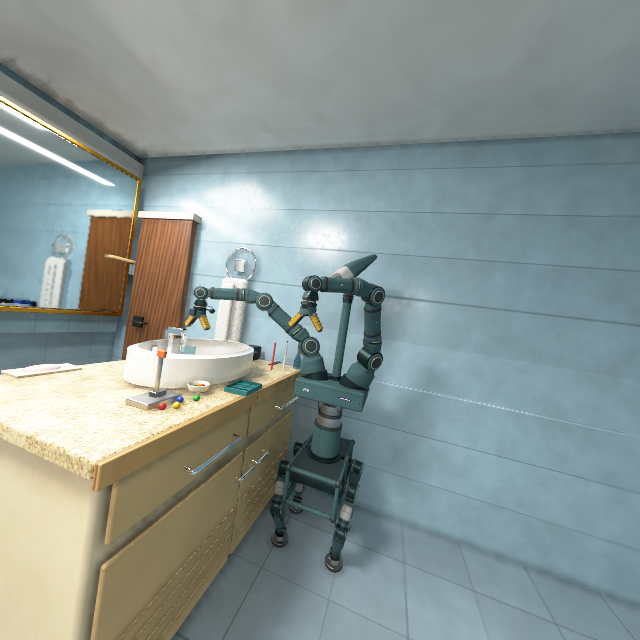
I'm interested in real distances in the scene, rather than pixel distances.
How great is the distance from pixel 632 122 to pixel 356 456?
2.53m

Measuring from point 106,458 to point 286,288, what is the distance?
1527 millimetres

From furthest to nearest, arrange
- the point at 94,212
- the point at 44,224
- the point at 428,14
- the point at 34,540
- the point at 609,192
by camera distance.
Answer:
the point at 94,212 → the point at 44,224 → the point at 609,192 → the point at 428,14 → the point at 34,540

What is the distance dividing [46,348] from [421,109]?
3192mm

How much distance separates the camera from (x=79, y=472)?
54.6cm

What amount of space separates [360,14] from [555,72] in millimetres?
946

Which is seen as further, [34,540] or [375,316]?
[375,316]

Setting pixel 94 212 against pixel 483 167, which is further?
pixel 94 212

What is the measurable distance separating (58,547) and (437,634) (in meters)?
1.48

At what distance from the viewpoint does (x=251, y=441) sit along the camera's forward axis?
1269 mm

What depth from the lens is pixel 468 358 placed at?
62.46 inches

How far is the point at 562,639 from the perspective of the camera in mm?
1121

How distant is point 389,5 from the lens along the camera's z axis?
3.293ft

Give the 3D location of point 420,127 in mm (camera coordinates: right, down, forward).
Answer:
(643, -1231, 1578)

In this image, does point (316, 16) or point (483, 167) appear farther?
point (483, 167)

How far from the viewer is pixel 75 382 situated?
0.94 m

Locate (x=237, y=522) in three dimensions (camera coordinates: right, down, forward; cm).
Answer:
(-40.0, 98.2, 119.6)

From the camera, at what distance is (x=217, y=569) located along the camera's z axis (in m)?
1.08

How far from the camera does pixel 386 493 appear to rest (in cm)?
169.9

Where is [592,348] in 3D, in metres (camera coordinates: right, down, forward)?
(1.561, 0.163, 1.413)

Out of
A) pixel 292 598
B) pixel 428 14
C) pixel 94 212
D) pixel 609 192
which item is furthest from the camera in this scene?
pixel 94 212

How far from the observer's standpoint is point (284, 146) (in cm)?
195.3

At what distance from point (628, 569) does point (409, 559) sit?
117.0cm
